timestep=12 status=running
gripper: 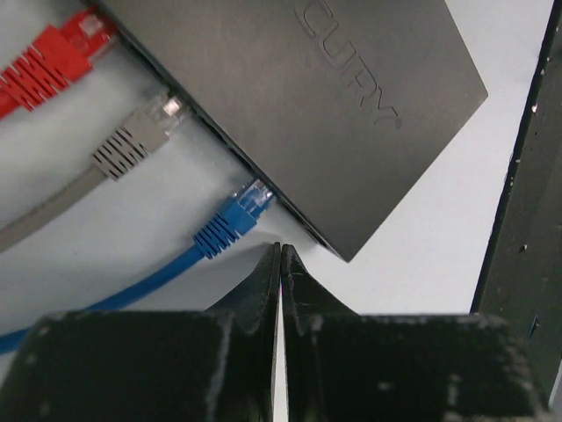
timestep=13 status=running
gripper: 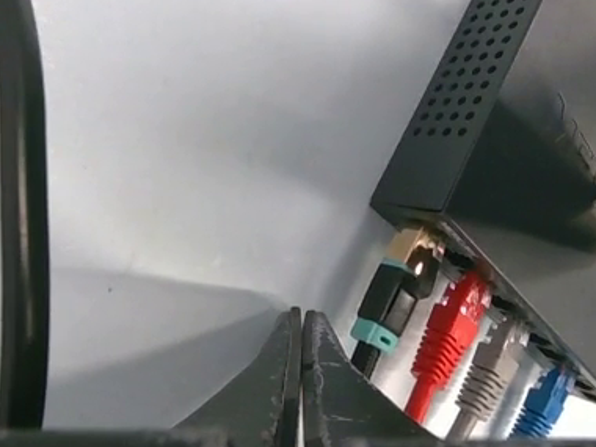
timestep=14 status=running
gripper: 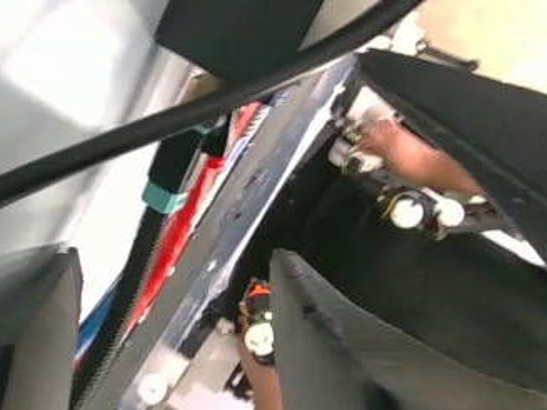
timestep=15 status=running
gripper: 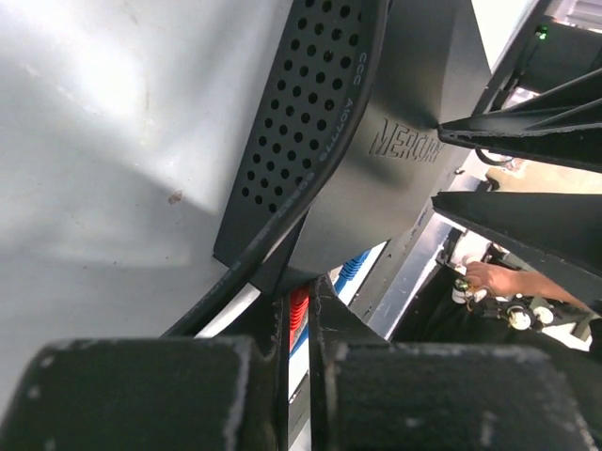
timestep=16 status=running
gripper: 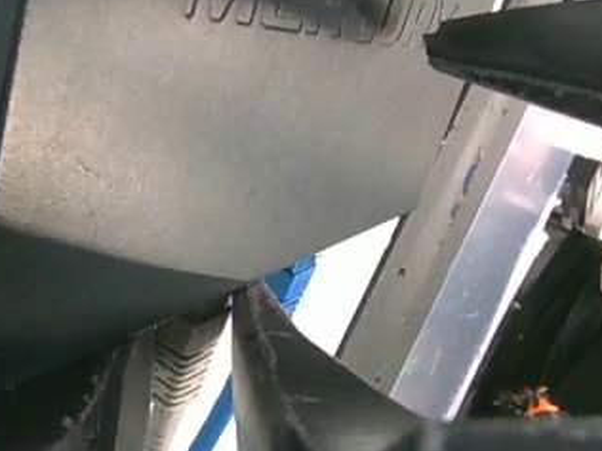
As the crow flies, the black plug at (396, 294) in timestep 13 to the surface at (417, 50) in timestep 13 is 6.7 centimetres.
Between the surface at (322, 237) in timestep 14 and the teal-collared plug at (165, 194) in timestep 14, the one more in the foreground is the teal-collared plug at (165, 194) in timestep 14.
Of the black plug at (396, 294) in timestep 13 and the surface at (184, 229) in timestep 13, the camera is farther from the black plug at (396, 294) in timestep 13.
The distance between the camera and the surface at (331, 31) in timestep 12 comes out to 11.8 centimetres.
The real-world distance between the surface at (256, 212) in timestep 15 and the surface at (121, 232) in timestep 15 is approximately 3.6 centimetres.
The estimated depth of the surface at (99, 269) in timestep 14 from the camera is 19.4 centimetres.
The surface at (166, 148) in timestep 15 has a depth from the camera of 8.0 centimetres.
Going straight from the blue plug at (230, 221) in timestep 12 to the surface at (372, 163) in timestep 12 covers 6.0 centimetres.
